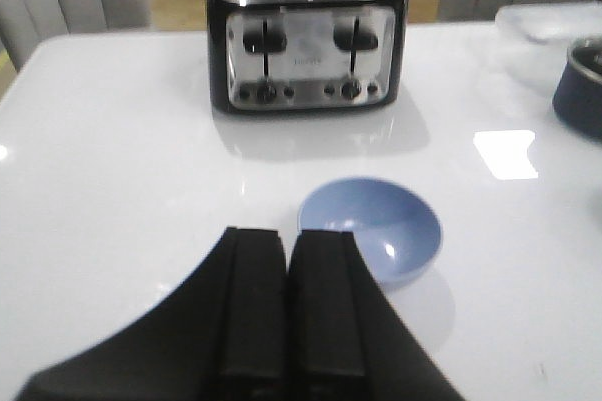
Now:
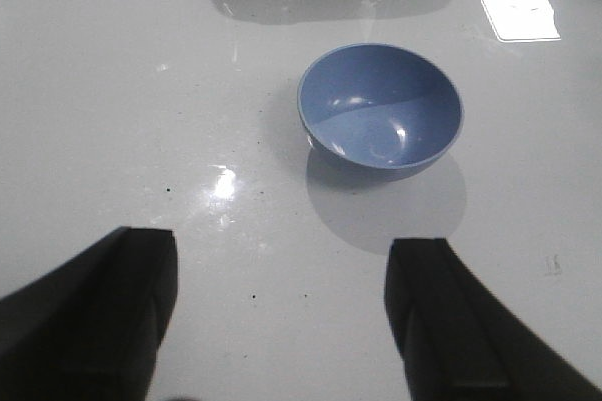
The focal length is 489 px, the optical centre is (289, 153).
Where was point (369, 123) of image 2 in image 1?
[362, 245]
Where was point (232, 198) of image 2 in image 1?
hidden
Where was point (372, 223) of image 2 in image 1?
hidden
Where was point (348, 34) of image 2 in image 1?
[342, 170]
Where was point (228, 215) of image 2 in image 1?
hidden
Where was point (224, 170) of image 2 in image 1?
hidden
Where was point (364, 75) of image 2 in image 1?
[355, 202]
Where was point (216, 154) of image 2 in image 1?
hidden
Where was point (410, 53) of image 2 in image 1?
[393, 182]
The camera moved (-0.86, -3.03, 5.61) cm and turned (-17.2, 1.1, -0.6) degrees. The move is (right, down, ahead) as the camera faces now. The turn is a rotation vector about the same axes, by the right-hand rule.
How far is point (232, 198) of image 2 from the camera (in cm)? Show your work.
Same point in image 1: hidden, so can't triangulate
Depth ≈ 40.4 cm
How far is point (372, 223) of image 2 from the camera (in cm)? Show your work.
Same point in image 1: hidden, so can't triangulate
Depth ≈ 39.5 cm
